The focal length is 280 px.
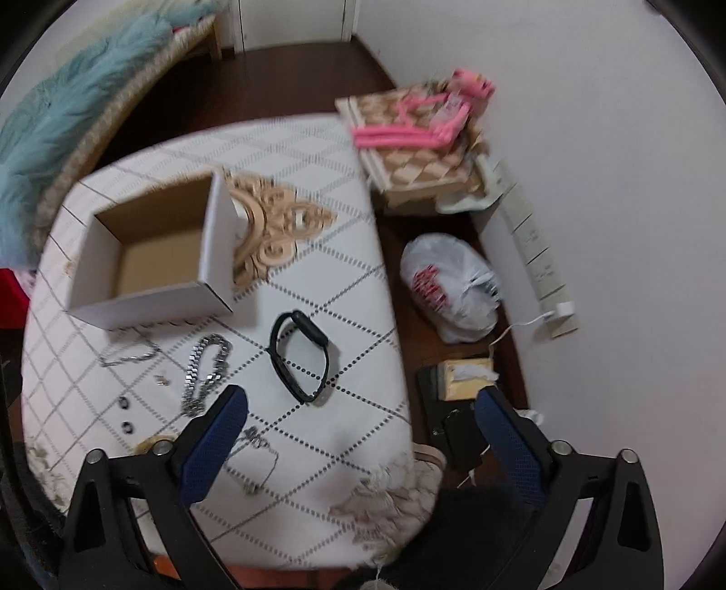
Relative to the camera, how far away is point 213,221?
0.655 ft

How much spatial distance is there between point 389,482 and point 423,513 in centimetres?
5.2

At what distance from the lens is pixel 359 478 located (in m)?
0.209

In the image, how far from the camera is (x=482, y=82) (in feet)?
1.588

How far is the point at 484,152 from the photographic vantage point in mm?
613

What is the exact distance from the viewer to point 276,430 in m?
0.217

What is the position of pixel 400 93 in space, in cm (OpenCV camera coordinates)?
(12.7, -69.0, 69.7)

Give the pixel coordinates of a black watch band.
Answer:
[300,356]

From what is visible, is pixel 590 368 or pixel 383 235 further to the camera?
pixel 383 235

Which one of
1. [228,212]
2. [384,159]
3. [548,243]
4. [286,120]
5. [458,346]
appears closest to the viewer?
[228,212]

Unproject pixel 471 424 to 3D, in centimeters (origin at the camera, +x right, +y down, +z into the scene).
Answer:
(27.8, 29.1, 62.5)

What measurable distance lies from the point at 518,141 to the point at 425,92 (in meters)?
0.401

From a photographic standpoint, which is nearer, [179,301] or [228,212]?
[179,301]

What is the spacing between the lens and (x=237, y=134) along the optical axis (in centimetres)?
33.3

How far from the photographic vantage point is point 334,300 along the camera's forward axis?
26.2cm

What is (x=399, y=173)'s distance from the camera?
0.633 metres

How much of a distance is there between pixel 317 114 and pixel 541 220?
105.9 cm

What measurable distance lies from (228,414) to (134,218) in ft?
0.936
